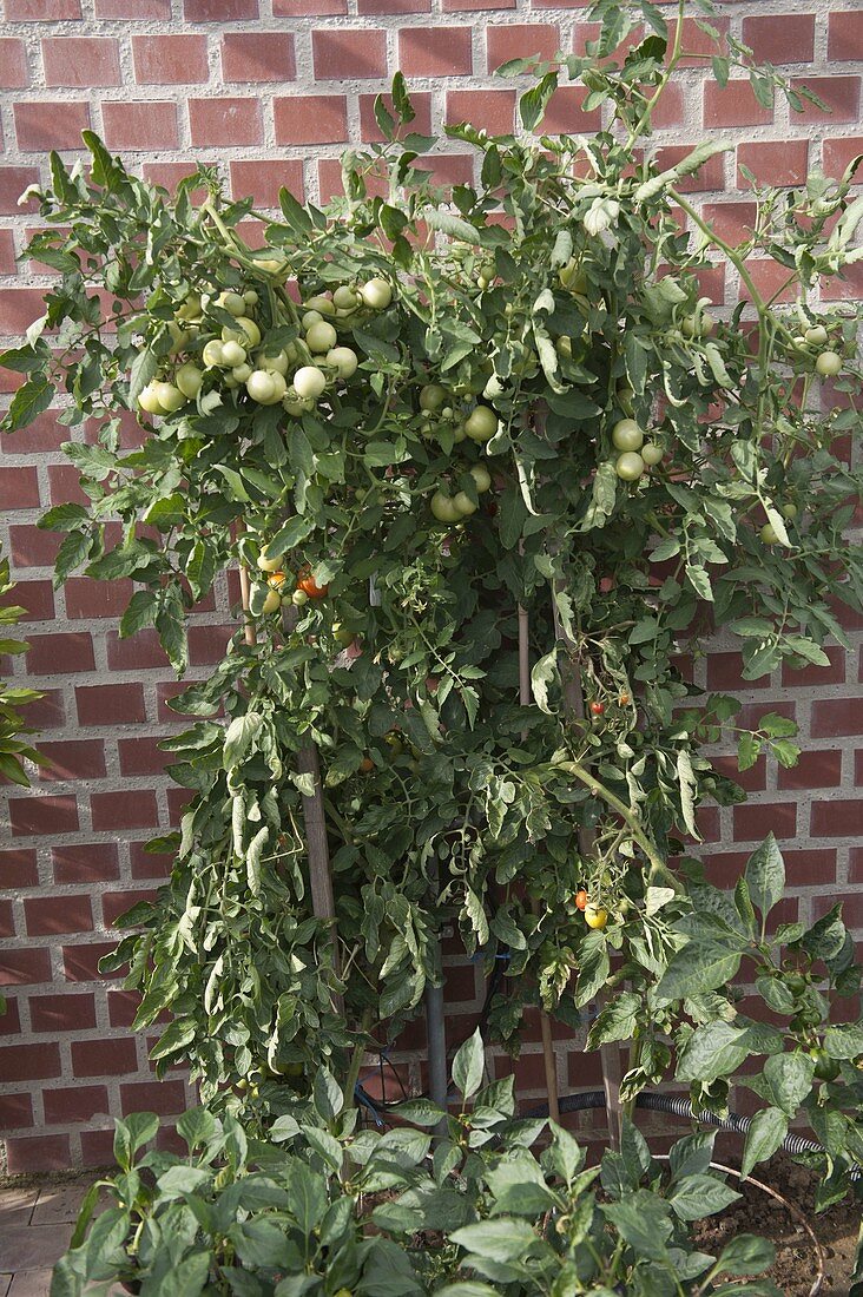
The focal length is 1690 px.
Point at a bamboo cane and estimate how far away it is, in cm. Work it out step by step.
Pixel: (533, 903)
Edge pixels: (518, 607), (553, 1120)
Span in pixels = √((553 - 518)² + (1120 - 607)²) = 514 px
Real span ≈ 80.8 cm
Distance from the camera = focal length × real span / span in pixels = 1690 × 80.8 / 514 = 265.7 cm
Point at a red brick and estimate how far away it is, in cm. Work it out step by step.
Pixel: (80, 61)
Edge pixels: (41, 59), (118, 64)
Span in pixels = √((118 - 41)² + (64 - 59)²) = 77 px
Real span ≈ 11.6 cm
Distance from the camera = focal length × real span / span in pixels = 1690 × 11.6 / 77 = 254.6 cm
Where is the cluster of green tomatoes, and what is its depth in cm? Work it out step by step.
Pixel: (259, 355)
Edge pixels: (140, 392), (387, 307)
Span in pixels = √((387 - 140)² + (392 - 307)²) = 261 px
Real span ≈ 33.3 cm
Distance from the camera = focal length × real span / span in pixels = 1690 × 33.3 / 261 = 215.6 cm
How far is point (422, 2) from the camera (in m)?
2.564
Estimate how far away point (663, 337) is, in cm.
222.0
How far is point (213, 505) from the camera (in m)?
2.207
